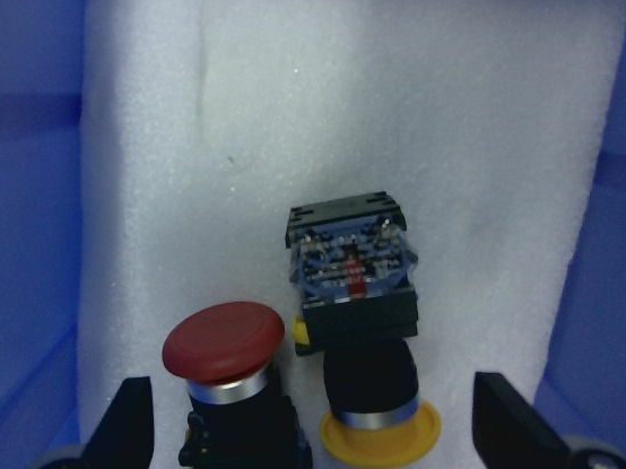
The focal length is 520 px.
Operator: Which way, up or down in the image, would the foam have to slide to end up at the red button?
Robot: down
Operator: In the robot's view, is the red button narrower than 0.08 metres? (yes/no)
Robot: yes
